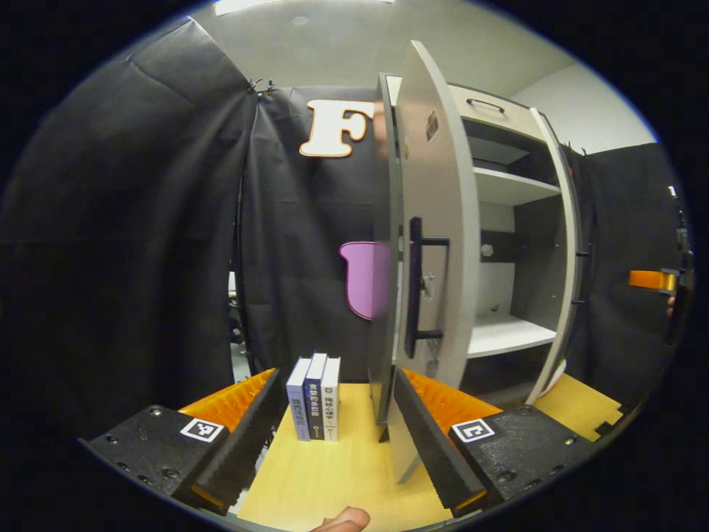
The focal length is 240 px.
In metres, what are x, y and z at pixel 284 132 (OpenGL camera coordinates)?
(-0.239, 0.541, -0.689)

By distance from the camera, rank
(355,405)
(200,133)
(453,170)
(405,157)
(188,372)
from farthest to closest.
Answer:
1. (355,405)
2. (188,372)
3. (200,133)
4. (405,157)
5. (453,170)

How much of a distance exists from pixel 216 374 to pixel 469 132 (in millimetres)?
1123

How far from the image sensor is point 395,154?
15.85 inches

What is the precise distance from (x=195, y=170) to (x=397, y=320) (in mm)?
631

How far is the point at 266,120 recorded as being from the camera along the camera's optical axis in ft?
2.189

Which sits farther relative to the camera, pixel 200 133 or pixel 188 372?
pixel 188 372

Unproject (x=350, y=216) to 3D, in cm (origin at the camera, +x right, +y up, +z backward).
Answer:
(-1.2, 17.7, -73.3)

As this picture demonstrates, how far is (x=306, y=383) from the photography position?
483 millimetres

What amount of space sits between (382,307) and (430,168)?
35.2 cm

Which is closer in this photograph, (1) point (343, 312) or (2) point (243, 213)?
(2) point (243, 213)

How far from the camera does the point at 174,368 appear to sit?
1.536ft

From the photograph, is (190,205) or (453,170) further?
(190,205)

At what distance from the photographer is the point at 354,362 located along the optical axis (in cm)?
83.8

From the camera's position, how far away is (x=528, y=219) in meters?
0.609

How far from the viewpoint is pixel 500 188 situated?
518 millimetres

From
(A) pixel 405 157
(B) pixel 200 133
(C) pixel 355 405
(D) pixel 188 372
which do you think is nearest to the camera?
(A) pixel 405 157

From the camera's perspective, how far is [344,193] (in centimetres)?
72.4

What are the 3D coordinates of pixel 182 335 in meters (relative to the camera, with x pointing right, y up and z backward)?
(-0.476, -0.222, -0.505)

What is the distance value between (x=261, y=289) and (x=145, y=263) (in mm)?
383

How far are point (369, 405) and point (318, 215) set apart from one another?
0.776m

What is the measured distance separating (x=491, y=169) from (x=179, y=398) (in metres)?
1.356

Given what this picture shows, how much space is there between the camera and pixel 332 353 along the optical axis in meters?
0.817
